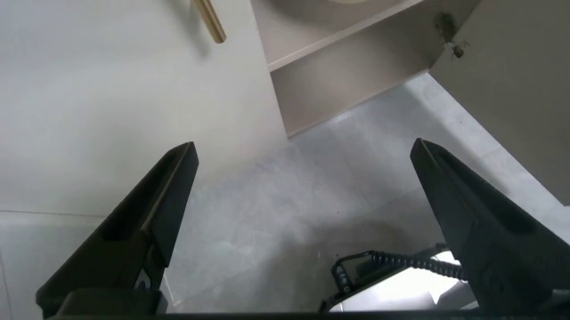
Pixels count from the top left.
Question: dist the surface at column 189, row 136 to the surface at column 332, row 165?
Answer: 16.0 inches.

Question: What's the length of the vector from the surface at column 74, row 27 to the surface at column 329, row 188?
Answer: 23.9 inches.

Question: Farther one, the surface at column 189, row 136 or the surface at column 74, row 27?
Answer: The surface at column 189, row 136.

Question: the depth at the surface at column 228, row 66?
Answer: 12.6 inches.

Question: Tell me the distance from the viewpoint to the surface at column 510, row 104.
Answer: 19.7 inches.

Question: Report the depth value at the surface at column 289, row 173.
Answer: 29.1 inches.

Question: Tell me the distance between the surface at column 510, row 104 and the surface at column 228, row 66.
Answer: 19.3 inches.

